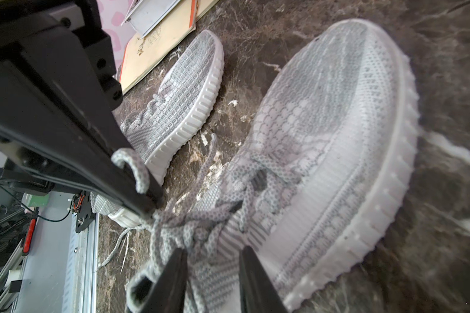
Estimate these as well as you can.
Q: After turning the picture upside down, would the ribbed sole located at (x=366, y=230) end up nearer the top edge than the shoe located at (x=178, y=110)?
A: Yes
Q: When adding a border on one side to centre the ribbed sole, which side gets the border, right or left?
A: Right
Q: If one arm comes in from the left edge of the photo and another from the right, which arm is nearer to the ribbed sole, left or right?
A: Right
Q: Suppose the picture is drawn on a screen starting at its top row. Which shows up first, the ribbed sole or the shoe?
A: The shoe
